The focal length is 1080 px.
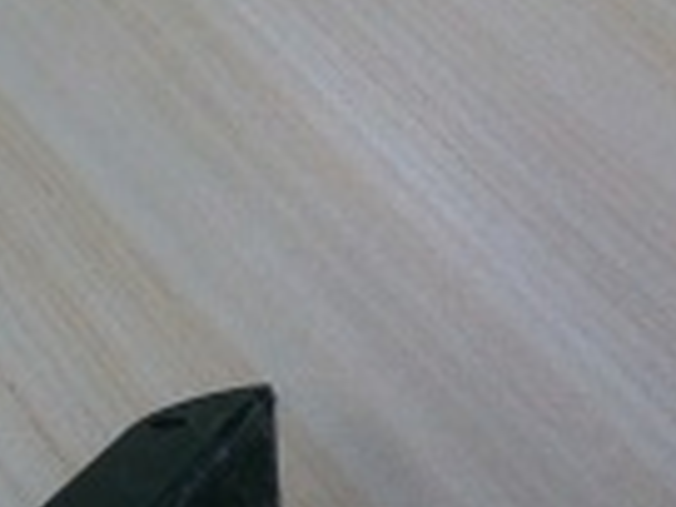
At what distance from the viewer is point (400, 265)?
14.2cm

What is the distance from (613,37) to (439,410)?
6.3cm

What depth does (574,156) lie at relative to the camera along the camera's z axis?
0.15 metres

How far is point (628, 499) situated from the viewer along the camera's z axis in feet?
0.40

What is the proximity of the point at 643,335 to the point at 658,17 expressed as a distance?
0.05 meters

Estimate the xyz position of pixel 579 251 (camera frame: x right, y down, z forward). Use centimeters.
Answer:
(3.2, 0.0, 14.0)

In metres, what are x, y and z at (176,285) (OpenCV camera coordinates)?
(-0.019, 0.004, 0.144)

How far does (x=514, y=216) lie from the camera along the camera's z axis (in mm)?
143

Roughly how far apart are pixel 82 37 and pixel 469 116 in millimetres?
55

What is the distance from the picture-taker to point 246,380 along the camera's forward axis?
13.6 cm

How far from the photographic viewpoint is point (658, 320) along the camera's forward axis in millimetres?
133

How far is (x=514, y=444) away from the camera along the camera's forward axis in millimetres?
128

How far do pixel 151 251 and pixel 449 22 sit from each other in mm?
53

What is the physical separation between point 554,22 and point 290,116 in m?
0.04

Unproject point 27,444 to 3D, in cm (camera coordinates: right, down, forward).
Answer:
(-3.6, 2.3, 13.6)

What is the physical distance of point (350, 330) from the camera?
0.14 metres

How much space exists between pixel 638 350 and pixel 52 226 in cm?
7.7

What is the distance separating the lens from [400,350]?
0.14m
